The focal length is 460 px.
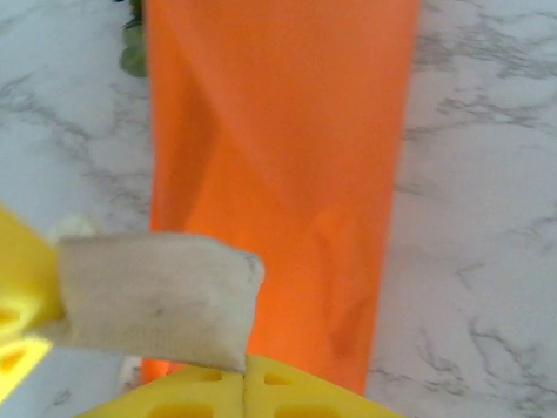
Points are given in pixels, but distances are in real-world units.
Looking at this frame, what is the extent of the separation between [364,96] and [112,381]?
0.223m

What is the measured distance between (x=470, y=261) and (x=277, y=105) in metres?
0.140

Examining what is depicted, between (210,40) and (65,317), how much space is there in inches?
5.76

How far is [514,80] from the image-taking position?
29.2 cm

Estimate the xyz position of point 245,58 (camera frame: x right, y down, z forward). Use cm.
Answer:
(-1.5, -6.5, 19.8)

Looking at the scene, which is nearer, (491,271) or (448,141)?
(491,271)

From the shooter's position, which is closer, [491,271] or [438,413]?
[438,413]

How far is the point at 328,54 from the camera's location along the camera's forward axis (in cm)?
21.0

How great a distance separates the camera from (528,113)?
0.922ft

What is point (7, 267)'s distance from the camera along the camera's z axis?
0.262ft

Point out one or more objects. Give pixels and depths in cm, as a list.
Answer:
- orange paper (279,140): 18.9 cm

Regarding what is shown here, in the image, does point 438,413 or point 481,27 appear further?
point 481,27

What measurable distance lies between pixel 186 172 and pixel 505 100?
0.209 metres

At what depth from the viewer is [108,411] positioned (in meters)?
0.067

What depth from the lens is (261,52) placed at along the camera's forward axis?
0.200m

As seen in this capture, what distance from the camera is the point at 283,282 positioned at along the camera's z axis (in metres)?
0.178

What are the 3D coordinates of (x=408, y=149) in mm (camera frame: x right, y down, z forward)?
(80, -37, 292)

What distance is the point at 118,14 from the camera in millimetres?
427
